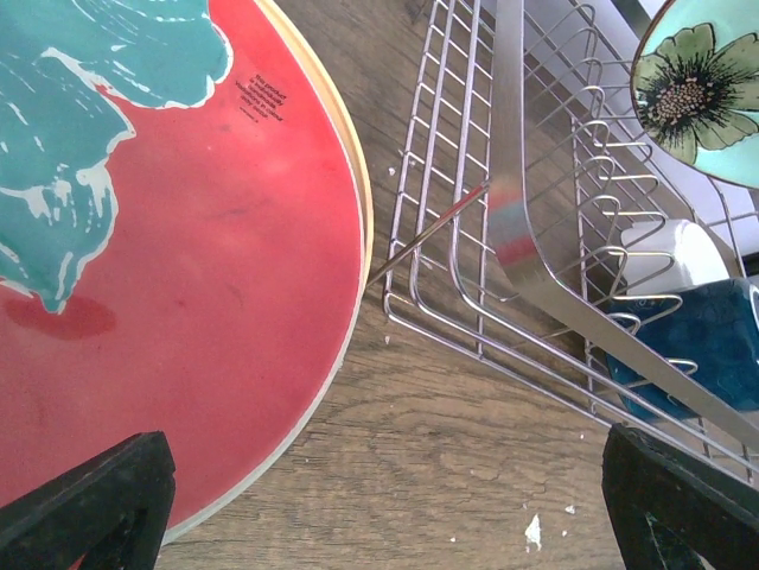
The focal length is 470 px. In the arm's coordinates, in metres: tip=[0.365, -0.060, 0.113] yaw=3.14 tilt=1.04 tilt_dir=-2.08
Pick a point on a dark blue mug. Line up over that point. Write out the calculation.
Dark blue mug: at (713, 331)
Where the gripper would land: (282, 468)
Error right in the image ≈ 0.272 m
Error up in the image ≈ 0.084 m
Image right, in the arm's axes = (cos(yaw), sin(yaw)) = (cos(3.14), sin(3.14)) = (-1.000, 0.002)
Image up, in the arm's axes = (-sin(yaw), cos(yaw)) = (-0.002, -1.000)
Move = error right · image right + error up · image up = 0.272 · (-1.000, 0.002) + 0.084 · (-0.002, -1.000) = (-0.272, -0.083) m
New position = tip + move = (0.365, -0.060) + (-0.272, -0.083) = (0.093, -0.143) m
Length of the move = √((-0.272)² + (-0.083)²) = 0.284 m
Lined up before the move (within 0.02 m)? 0.284 ≥ 0.02, so no
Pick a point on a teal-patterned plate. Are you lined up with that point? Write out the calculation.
Teal-patterned plate: at (696, 58)
Where the gripper would land: (282, 468)
Error right in the image ≈ 0.180 m
Error up in the image ≈ 0.205 m
Image right, in the arm's axes = (cos(yaw), sin(yaw)) = (cos(3.14), sin(3.14)) = (-1.000, 0.002)
Image up, in the arm's axes = (-sin(yaw), cos(yaw)) = (-0.002, -1.000)
Move = error right · image right + error up · image up = 0.180 · (-1.000, 0.002) + 0.205 · (-0.002, -1.000) = (-0.180, -0.205) m
New position = tip + move = (0.365, -0.060) + (-0.180, -0.205) = (0.185, -0.265) m
Length of the move = √((-0.180)² + (-0.205)²) = 0.273 m
Lined up (within 0.02 m)? 0.273 ≥ 0.02, so no
